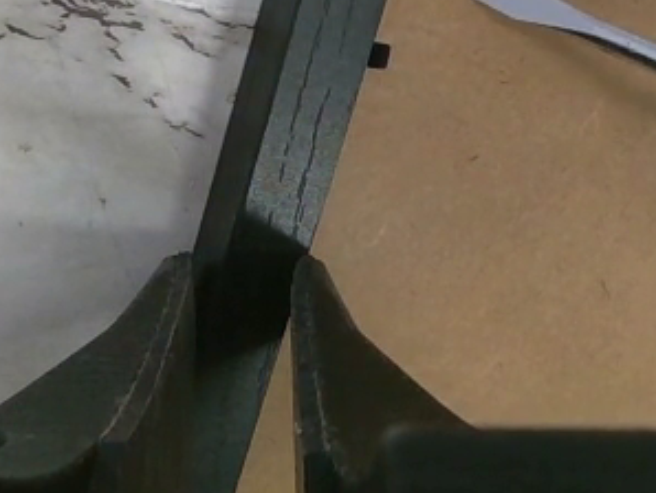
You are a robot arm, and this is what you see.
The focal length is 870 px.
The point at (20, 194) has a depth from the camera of 13.8cm.
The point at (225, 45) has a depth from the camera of 14.3cm.
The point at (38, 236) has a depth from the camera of 14.2cm.
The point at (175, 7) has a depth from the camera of 13.7cm.
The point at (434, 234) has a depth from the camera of 16.5cm.
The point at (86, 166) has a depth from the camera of 14.1cm.
